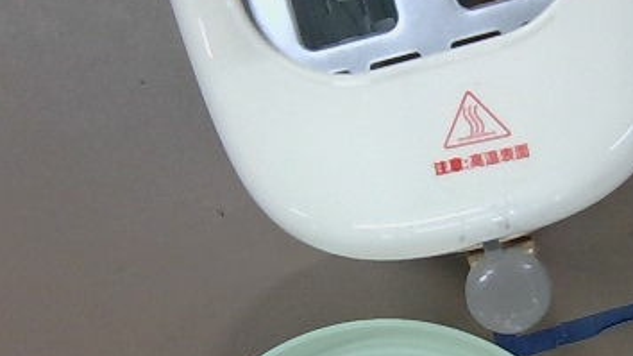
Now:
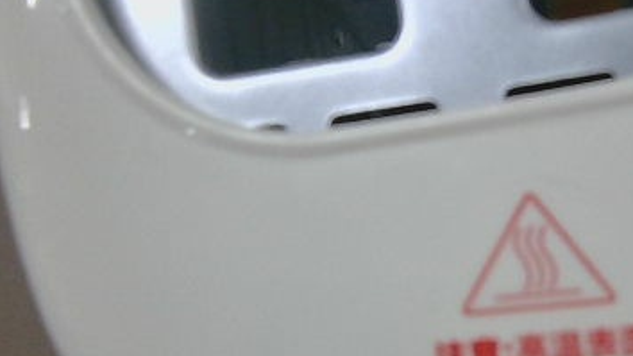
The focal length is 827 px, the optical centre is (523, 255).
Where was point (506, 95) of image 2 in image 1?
[452, 46]
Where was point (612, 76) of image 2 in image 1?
[500, 32]
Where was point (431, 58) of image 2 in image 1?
[414, 32]
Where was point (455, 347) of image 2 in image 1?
[442, 164]
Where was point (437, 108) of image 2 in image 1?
[420, 55]
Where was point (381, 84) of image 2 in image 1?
[392, 46]
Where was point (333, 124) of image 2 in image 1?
[371, 67]
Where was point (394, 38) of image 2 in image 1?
[395, 24]
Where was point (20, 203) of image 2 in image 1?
[224, 120]
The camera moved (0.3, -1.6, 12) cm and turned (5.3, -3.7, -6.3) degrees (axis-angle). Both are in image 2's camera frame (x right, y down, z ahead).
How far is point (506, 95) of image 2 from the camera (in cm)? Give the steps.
Same point in image 1: (452, 46)
Lens distortion: small
Corrected for the turn = (452, 46) rotated by (-5.3, 3.7, 6.3) degrees = (525, 123)
Shift in y = 123 - 95 = 28 px
Pixels from centre = 123 - 255 = -132 px
Depth = (focal length * move down - pixels from centre * move ahead) / shift = (827 * (-1.6) - (-132) * 12) / 28 = (-1323.2 - (-1584)) / 28 = 260.8 / 28 = 9.3 cm
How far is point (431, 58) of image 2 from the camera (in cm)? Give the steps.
Same point in image 1: (414, 32)
Lens distortion: small
Corrected for the turn = (414, 32) rotated by (-5.3, 3.7, 6.3) degrees = (490, 106)
Shift in x = 490 - 431 = 59 px
Pixels from centre = 490 - 523 = -33 px
Depth = (focal length * move right - pixels from centre * move ahead) / shift = (827 * 0.3 - (-33) * 12) / 59 = (248.1 - (-396)) / 59 = 644.1 / 59 = 10.9 cm
